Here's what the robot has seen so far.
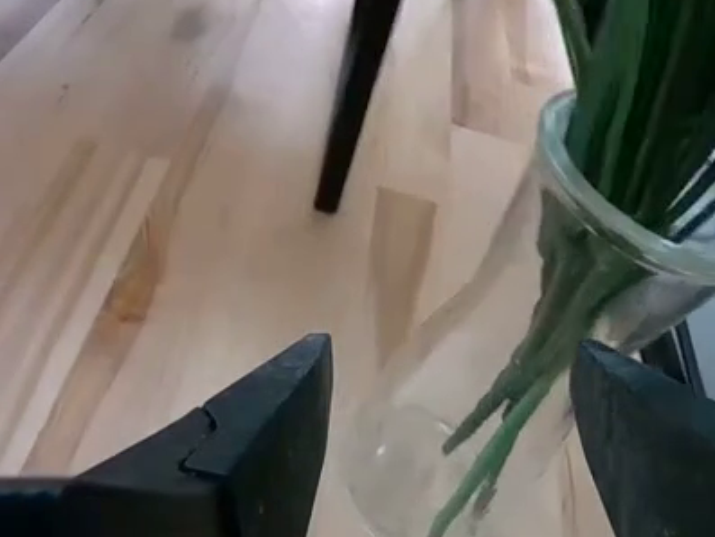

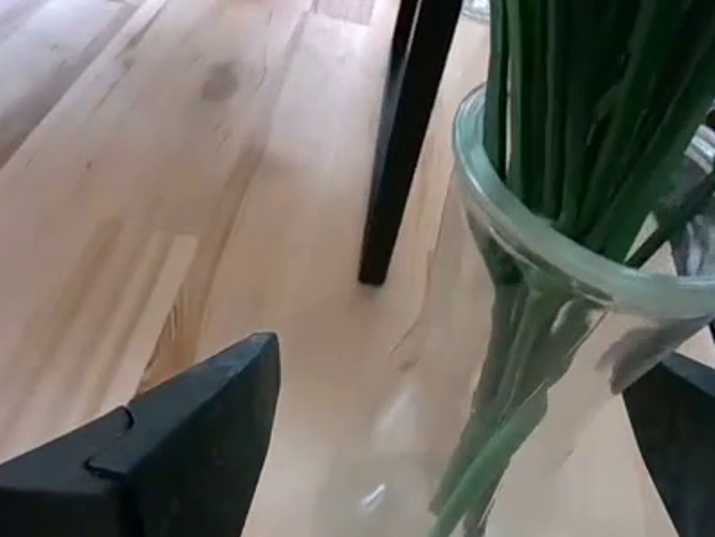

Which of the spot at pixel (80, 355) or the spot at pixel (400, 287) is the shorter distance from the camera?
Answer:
spot at pixel (80, 355)
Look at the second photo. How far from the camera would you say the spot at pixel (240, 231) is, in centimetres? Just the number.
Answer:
24.9
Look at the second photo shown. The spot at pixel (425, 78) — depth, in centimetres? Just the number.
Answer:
17.2
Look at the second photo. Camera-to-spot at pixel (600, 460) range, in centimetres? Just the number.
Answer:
20.3
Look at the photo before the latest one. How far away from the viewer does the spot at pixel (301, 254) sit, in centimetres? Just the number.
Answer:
25.2
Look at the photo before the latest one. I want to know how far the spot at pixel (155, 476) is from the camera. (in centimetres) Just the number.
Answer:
5.9
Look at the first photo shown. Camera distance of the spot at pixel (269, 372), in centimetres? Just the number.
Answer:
8.9
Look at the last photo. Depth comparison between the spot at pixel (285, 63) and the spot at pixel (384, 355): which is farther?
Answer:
spot at pixel (285, 63)
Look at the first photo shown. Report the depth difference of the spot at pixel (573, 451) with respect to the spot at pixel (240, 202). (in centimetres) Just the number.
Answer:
-3.9
